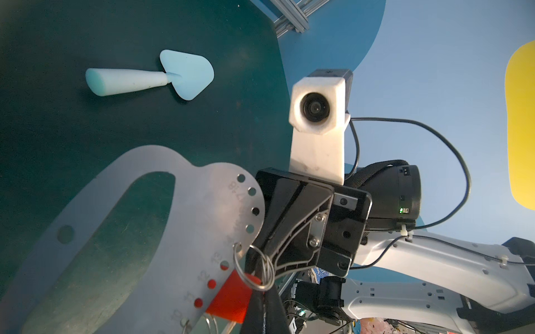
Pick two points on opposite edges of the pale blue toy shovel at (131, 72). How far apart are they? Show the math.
True span ≈ 18.3 cm
Opposite edges: (86, 70), (213, 76)
Span in the image = √((213 - 86)² + (76 - 70)²) = 127 px
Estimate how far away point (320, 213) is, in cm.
13.5
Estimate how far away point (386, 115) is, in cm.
56.1
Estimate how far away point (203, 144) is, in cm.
33.4
